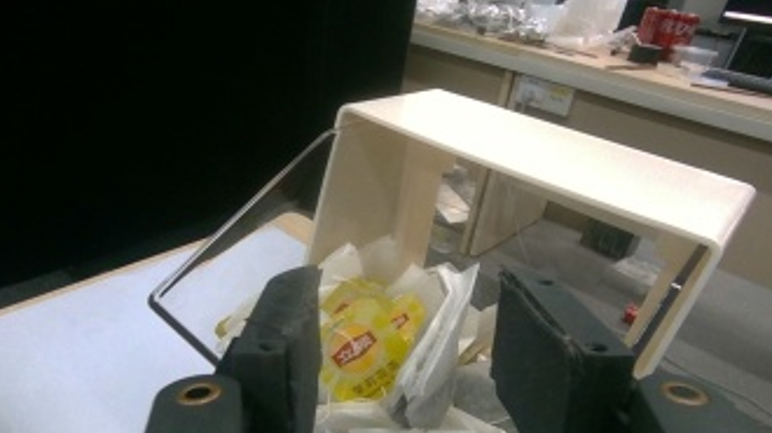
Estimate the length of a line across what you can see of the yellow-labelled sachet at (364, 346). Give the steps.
Real size ~ 3.0 cm
Endpoints: (364, 298), (364, 396)
Size in pixels = 396 - 298 = 98 px
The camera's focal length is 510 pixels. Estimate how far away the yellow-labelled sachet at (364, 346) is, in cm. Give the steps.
Distance = focal length * real size / size in pixels = 510 * 3.0 / 98 = 15.6 cm
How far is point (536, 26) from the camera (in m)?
1.480
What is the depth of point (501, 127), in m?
0.196
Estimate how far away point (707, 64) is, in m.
1.380
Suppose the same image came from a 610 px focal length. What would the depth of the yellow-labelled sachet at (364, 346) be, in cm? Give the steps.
Distance = focal length * real size / size in pixels = 610 * 3.0 / 98 = 18.7 cm
